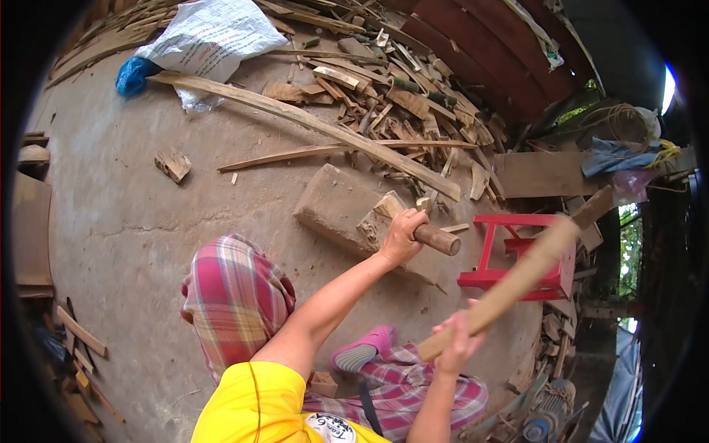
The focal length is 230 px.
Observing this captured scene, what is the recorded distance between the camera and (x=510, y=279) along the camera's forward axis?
0.809 ft

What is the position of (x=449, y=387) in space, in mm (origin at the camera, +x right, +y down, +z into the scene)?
(144, 256, 273)

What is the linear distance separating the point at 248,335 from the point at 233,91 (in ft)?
2.331

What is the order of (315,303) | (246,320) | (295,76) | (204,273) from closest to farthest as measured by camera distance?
(204,273) → (246,320) → (315,303) → (295,76)

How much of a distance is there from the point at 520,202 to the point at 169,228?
1.755m

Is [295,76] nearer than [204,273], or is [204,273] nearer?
[204,273]

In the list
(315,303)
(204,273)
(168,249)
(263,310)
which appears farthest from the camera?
(168,249)

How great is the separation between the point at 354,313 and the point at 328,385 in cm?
26.4

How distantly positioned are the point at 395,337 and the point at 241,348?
2.178 ft

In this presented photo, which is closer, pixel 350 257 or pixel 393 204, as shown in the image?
pixel 393 204

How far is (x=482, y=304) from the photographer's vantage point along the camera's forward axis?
0.266m

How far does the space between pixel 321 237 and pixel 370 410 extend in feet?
1.620

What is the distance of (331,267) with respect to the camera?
686 mm

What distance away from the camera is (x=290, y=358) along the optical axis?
8.92 inches

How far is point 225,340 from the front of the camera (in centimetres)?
19.6

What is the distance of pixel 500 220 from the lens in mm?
890

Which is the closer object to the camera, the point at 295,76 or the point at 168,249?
the point at 168,249

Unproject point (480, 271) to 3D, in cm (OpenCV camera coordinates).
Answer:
(50.4, 18.6, 83.3)

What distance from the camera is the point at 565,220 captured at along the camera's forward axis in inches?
8.04

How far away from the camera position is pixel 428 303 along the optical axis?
0.838 meters

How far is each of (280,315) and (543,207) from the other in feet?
5.639

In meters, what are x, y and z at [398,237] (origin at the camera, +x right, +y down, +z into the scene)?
(0.073, 0.019, 0.418)

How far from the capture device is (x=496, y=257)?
116.3 centimetres
